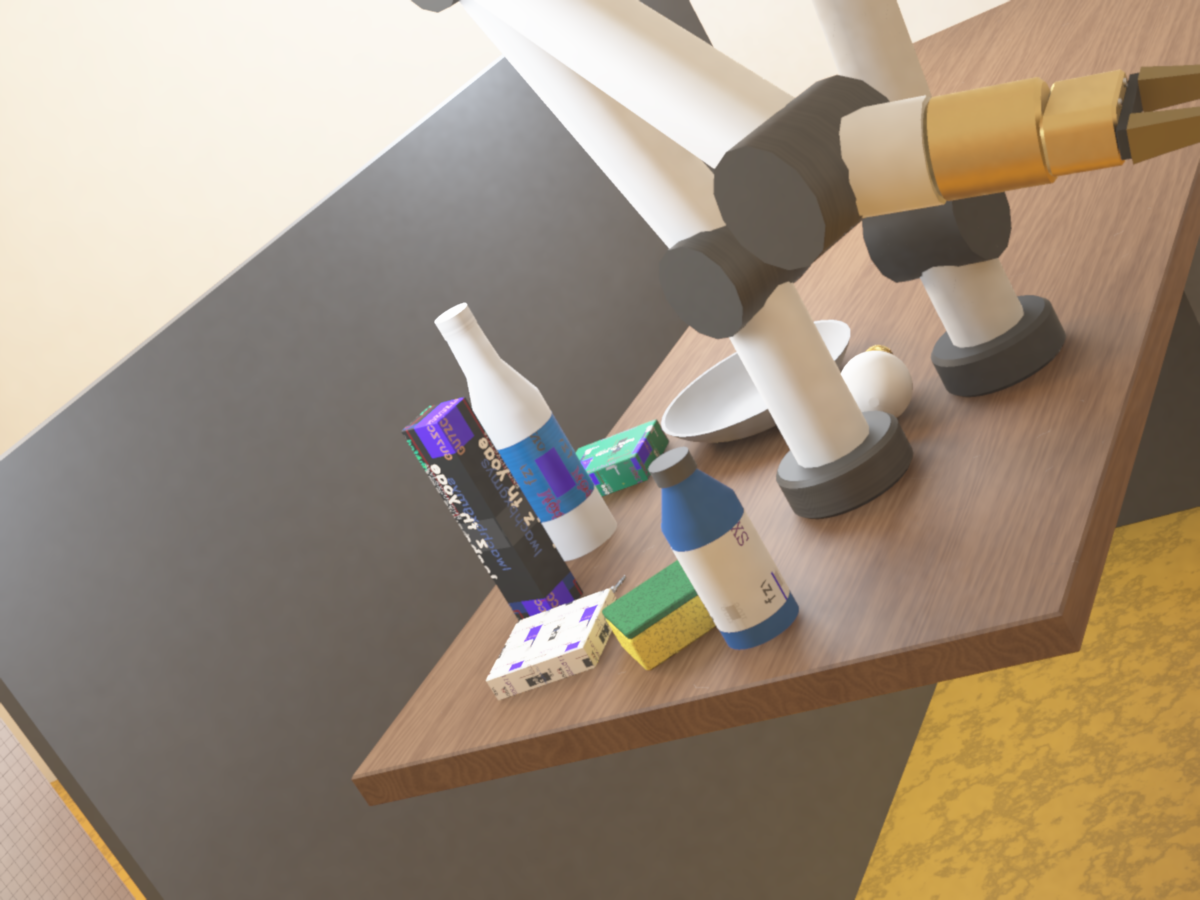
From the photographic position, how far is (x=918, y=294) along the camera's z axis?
5.548 ft

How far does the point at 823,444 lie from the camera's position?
1.345 metres

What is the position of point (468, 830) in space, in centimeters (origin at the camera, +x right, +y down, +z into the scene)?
(-13.5, 39.1, 187.7)

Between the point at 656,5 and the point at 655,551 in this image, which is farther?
the point at 656,5

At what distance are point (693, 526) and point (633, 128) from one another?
0.976 feet

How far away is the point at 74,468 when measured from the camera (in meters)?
1.592

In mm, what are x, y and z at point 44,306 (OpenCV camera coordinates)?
(-1243, -321, 4087)

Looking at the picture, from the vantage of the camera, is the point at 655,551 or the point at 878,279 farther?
the point at 878,279

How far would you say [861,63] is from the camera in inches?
53.19

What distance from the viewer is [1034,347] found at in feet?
4.545

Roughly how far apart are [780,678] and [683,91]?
37.9 centimetres

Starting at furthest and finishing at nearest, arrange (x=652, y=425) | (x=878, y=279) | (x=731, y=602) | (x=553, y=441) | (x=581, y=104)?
(x=878, y=279)
(x=652, y=425)
(x=553, y=441)
(x=581, y=104)
(x=731, y=602)

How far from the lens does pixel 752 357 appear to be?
133.2cm

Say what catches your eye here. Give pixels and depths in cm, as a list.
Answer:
- bulb (879,381): 142.5 cm
- bottle (722,553): 120.8 cm

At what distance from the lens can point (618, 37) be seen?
1127 millimetres

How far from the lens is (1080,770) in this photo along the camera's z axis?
2459 mm

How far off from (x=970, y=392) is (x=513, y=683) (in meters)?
0.415

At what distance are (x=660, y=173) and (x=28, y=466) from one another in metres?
0.624
